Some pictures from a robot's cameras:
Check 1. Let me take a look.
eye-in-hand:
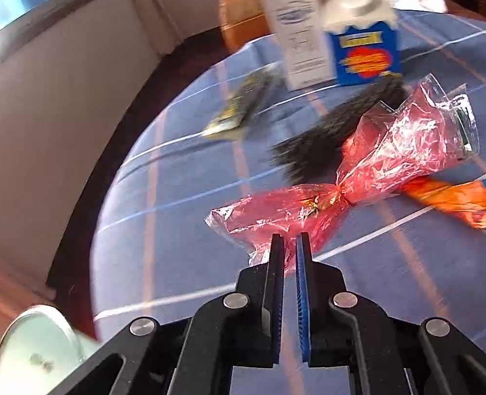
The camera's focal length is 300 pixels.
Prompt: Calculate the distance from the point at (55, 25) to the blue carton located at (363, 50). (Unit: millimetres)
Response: 1657 mm

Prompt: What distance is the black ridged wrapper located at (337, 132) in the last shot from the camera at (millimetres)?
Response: 208 mm

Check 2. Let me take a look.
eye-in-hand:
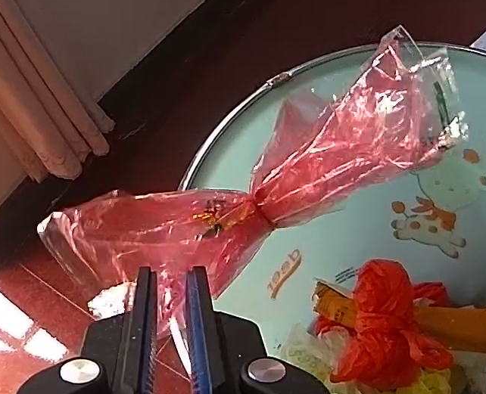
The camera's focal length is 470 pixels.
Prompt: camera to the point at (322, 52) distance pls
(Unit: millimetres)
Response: 1253 mm

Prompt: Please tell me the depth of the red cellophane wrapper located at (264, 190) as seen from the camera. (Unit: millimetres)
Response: 131 mm

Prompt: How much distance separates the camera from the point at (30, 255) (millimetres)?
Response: 1001 mm

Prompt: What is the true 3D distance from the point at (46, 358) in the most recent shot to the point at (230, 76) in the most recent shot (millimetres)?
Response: 870 mm

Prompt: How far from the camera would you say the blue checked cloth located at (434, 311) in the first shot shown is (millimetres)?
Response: 132 mm

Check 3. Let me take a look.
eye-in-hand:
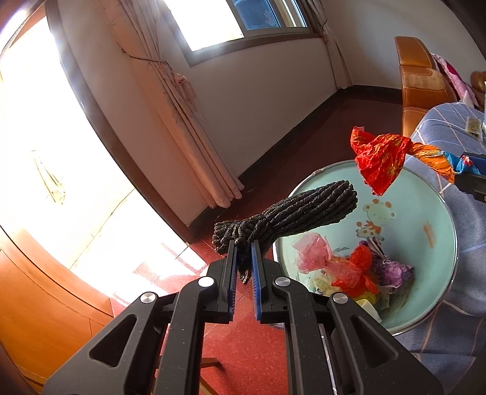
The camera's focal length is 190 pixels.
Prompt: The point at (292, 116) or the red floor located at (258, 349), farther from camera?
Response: the point at (292, 116)

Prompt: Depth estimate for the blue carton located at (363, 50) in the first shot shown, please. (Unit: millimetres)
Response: 252 mm

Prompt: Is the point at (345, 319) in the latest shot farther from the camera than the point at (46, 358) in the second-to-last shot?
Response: no

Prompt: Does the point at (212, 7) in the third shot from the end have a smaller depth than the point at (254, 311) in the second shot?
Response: no

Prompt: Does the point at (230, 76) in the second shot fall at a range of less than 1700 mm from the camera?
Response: yes

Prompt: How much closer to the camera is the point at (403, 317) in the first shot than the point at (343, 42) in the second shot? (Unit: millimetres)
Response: 1125 mm

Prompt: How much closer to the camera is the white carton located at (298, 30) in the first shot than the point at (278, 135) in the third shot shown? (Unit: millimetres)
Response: 1110 mm

